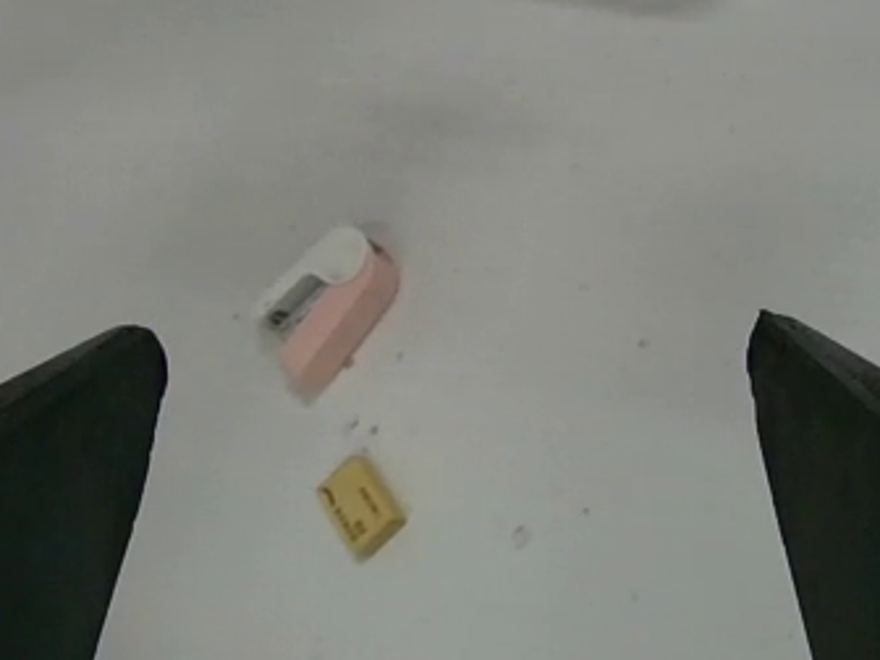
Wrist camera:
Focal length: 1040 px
- The yellow eraser at (360, 504) sideways from the fingers: how far?
[A] right: 4.4 centimeters [B] left: 4.4 centimeters
- B
- How far are the tips of the gripper jaws from the pink eraser at (336, 294)?
[A] 17.1 centimeters [B] 28.2 centimeters
- B
- How far forward until the jaws are level with the yellow eraser at (360, 504)?
[A] 8.8 centimeters [B] 2.5 centimeters [C] 4.7 centimeters
- A
